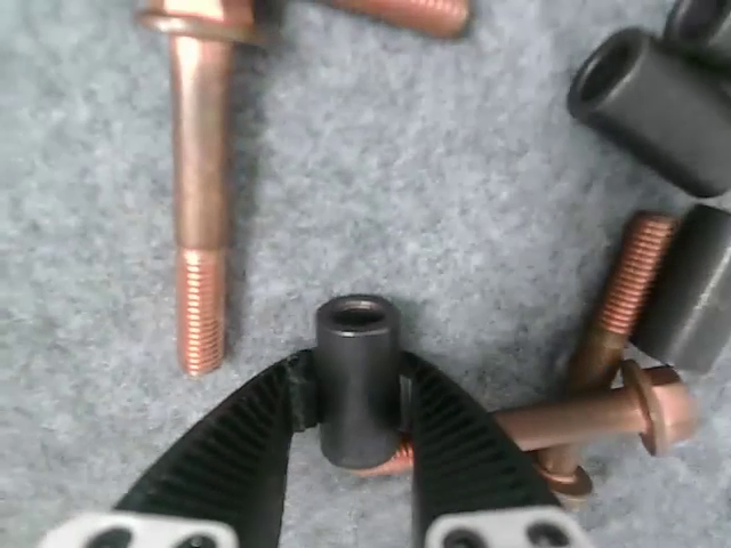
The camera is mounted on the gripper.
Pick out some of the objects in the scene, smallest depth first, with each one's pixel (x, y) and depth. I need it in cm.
copper flange bolt: [202, 33]; 7.8 cm
copper flange bolt: [655, 404]; 10.7 cm
copper flange bolt: [594, 364]; 11.8 cm

